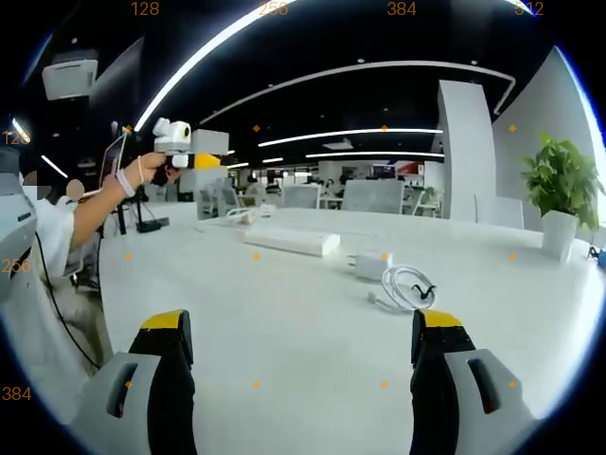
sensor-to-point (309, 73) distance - 238.8cm.
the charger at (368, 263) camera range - 26.7cm.
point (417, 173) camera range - 410.7cm.
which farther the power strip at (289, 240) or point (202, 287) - The power strip at (289, 240).
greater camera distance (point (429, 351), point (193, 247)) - Point (193, 247).
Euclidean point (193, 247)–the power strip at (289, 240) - 22.5cm.
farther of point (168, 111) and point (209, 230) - Point (168, 111).
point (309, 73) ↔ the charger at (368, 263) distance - 318.6cm.
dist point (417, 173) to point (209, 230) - 481.3cm.
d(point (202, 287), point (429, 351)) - 25.4cm.
